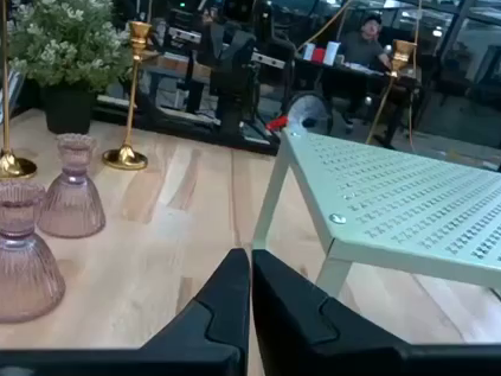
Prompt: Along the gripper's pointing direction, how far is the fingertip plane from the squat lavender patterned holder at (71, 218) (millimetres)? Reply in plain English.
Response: Along where the gripper points, the separation between its tips and the squat lavender patterned holder at (71, 218) is 259 millimetres.

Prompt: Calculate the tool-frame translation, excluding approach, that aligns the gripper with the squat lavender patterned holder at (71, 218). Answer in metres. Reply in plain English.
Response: In the gripper's frame, pointing the fingers straight at the squat lavender patterned holder at (71, 218) calls for a shift of 0.159 metres to the left and 0.093 metres down.

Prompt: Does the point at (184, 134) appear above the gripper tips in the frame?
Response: Yes.

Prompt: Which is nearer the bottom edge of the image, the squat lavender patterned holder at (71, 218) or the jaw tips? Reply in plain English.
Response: The jaw tips are closer to the bottom edge than the squat lavender patterned holder at (71, 218).

